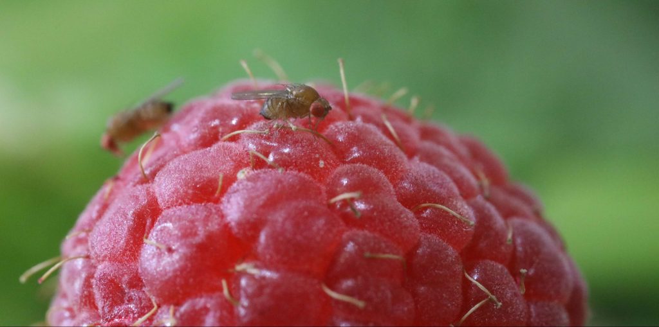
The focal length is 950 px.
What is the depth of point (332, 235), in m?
0.030
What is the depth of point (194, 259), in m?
0.030
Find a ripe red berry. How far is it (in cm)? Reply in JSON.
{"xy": [312, 228], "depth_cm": 3.0}
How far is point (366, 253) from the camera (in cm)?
3.0
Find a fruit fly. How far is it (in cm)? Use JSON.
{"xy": [289, 102], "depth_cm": 3.3}
